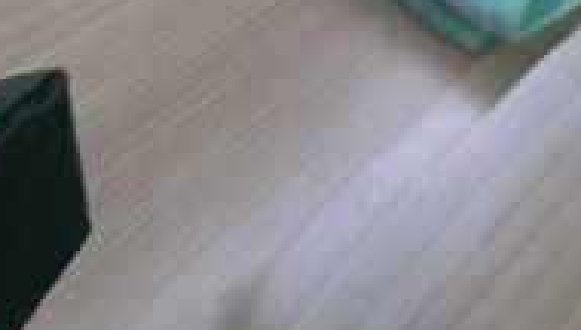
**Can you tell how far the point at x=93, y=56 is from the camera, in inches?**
6.8 inches.

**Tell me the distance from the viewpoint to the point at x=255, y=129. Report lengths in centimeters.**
15.9 centimeters.

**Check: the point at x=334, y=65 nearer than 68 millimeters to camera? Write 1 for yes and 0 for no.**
0

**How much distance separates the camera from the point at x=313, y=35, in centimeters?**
16.6 centimeters.

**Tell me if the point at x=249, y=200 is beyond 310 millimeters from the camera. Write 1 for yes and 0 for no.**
0

